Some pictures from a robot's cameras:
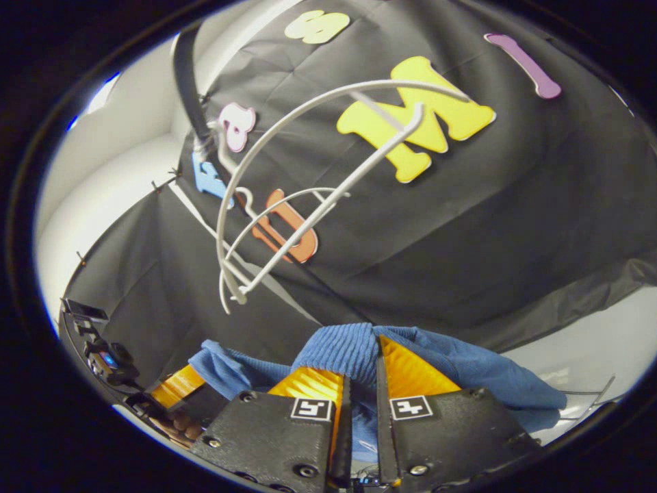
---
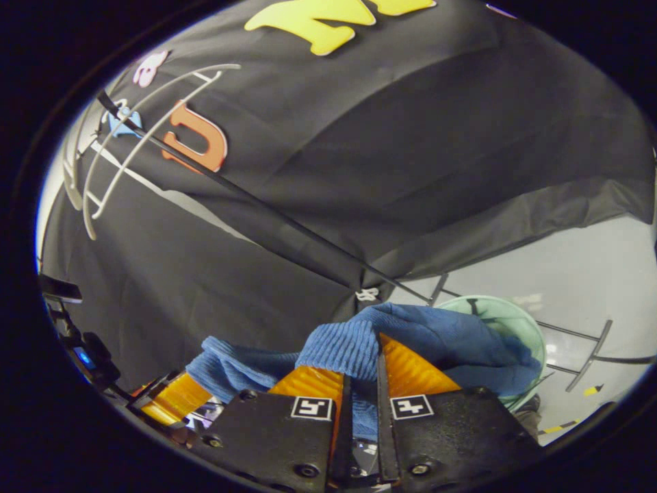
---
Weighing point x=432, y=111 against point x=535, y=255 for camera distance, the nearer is point x=432, y=111.
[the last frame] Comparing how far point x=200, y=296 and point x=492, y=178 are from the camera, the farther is point x=200, y=296.
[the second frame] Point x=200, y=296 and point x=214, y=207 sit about 42.3 cm from each other.
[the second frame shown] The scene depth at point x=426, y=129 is 42.5 cm.
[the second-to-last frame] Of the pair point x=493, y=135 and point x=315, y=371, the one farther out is point x=493, y=135.
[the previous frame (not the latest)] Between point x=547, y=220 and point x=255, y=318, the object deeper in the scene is point x=255, y=318.
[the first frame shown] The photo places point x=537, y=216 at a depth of 41.0 cm.
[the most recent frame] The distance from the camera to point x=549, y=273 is 45.0 cm.
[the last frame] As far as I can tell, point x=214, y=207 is 79.8 cm from the camera.
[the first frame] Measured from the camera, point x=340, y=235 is 75.0 cm away.
